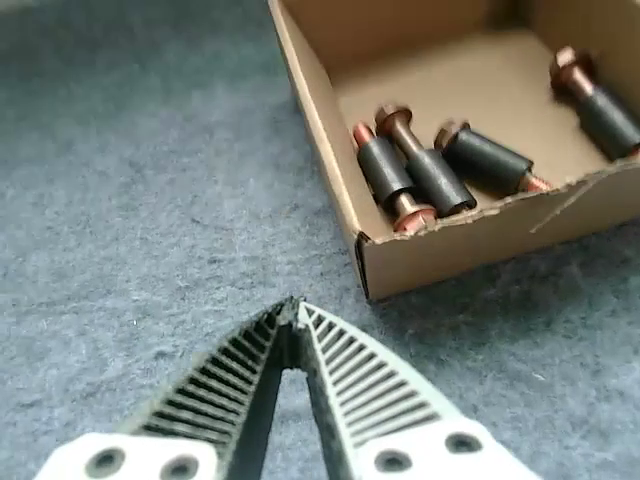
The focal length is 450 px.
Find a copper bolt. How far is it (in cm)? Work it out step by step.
Pixel: (572, 69)
Edge pixels: (549, 72), (594, 72)
Size in the image = 594 - 549 = 45 px
Actual size: about 2.1 cm
Distance = focal length * actual size / size in the image = 450 * 2.1 / 45 = 21.0 cm
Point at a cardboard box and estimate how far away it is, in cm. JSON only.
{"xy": [470, 59], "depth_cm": 26.1}
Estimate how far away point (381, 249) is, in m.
0.156
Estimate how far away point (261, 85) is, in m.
0.284
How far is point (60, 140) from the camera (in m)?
0.286
